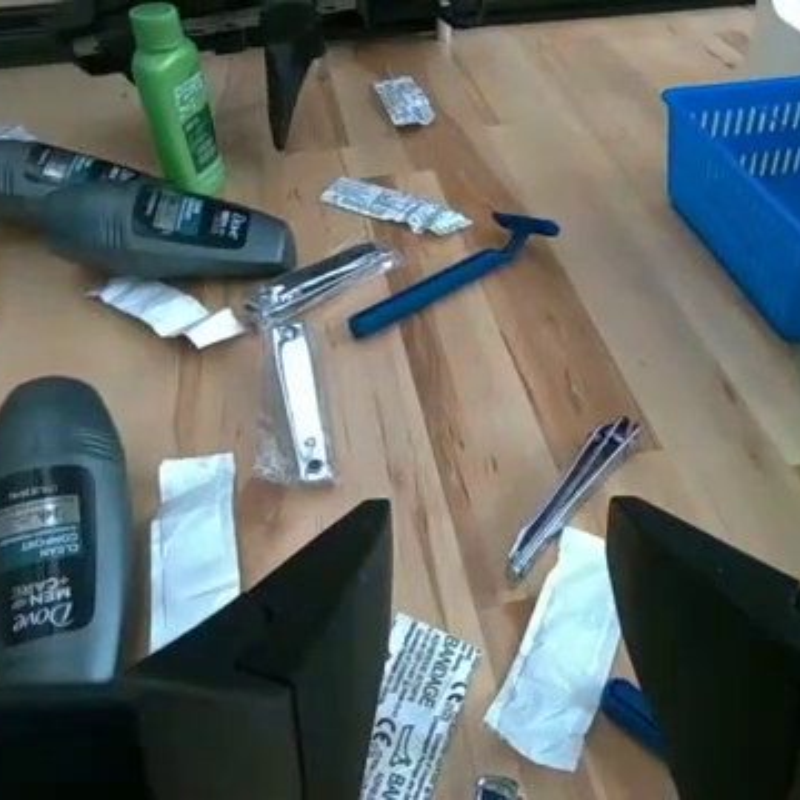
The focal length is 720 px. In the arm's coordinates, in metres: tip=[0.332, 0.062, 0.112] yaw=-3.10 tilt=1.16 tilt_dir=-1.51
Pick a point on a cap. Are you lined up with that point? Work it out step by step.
Cap: pixel (154, 32)
Spot straight below the gripper: (505, 790)
Offset right in the image ≈ -0.150 m
Offset up in the image ≈ 0.301 m
Image right, in the arm's axes = (cos(yaw), sin(yaw)) = (cos(-3.10), sin(-3.10)) = (-0.999, -0.042)
Image up, in the arm's axes = (-sin(yaw), cos(yaw)) = (0.042, -0.999)
Move = offset right × image right + offset up × image up = -0.150 × (-0.999, -0.042) + 0.301 × (0.042, -0.999) = (0.162, -0.294) m
Target = tip + move = (0.332, 0.062) + (0.162, -0.294) = (0.494, -0.232) m
Distance to move = √(0.162² + (-0.294)²) = 0.336 m
Lined up (within 0.02 m)? 0.336 ≥ 0.02, so no
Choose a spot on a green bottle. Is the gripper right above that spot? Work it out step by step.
Green bottle: pixel (170, 78)
Spot straight below the gripper: (505, 790)
Offset right in the image ≈ -0.147 m
Offset up in the image ≈ 0.295 m
Image right, in the arm's axes = (cos(yaw), sin(yaw)) = (cos(-3.10), sin(-3.10)) = (-0.999, -0.042)
Image up, in the arm's axes = (-sin(yaw), cos(yaw)) = (0.042, -0.999)
Move = offset right × image right + offset up × image up = -0.147 × (-0.999, -0.042) + 0.295 × (0.042, -0.999) = (0.159, -0.289) m
Target = tip + move = (0.332, 0.062) + (0.159, -0.289) = (0.491, -0.227) m
Distance to move = √(0.159² + (-0.289)²) = 0.330 m
Lined up (within 0.02 m)? 0.330 ≥ 0.02, so no
